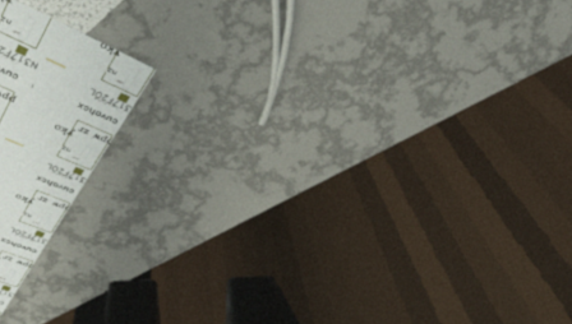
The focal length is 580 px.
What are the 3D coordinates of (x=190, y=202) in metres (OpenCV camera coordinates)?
(-0.066, 0.028, 0.404)

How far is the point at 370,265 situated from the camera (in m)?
0.78

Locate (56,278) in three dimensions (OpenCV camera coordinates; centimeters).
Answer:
(-17.4, 8.9, 42.9)

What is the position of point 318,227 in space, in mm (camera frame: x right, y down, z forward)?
(45, 94, 870)

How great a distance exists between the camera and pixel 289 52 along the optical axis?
0.34 metres

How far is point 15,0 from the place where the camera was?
294 millimetres

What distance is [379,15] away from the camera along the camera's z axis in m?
0.34

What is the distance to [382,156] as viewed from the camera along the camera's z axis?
905 mm

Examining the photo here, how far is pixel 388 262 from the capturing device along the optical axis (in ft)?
2.54

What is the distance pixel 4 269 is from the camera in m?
0.41

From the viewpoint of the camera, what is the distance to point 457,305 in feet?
2.28

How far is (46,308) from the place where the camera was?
17.59 inches
